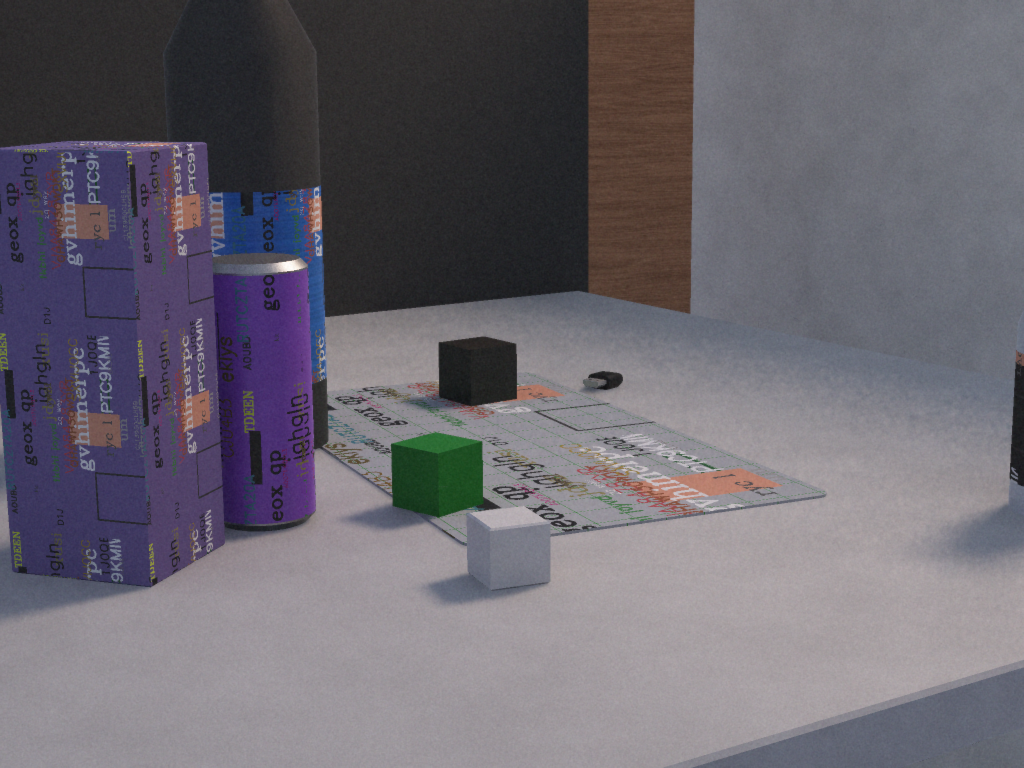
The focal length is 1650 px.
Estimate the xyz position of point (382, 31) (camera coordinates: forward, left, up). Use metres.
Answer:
(1.463, 0.115, 0.312)

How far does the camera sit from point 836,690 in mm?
616

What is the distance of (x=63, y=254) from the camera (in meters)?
0.721

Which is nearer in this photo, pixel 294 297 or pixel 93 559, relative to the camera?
pixel 93 559

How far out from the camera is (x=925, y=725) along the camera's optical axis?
24.29 inches

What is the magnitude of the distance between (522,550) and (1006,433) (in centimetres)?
41.5

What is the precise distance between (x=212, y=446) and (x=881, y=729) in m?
0.345

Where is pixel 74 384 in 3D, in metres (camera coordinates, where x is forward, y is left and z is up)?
(0.732, 0.194, 0.000)

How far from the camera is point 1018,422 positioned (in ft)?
2.751

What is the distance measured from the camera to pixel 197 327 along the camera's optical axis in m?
0.766

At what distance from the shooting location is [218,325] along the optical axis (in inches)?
31.68

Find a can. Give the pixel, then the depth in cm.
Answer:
(264, 390), 80.7 cm

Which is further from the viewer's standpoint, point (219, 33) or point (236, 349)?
point (219, 33)

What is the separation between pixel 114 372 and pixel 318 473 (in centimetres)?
22.9

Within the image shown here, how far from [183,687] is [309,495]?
21.9cm

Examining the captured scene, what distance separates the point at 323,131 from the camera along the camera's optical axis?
1448 mm

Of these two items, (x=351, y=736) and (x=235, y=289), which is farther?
(x=235, y=289)

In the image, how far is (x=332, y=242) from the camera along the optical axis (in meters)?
1.471
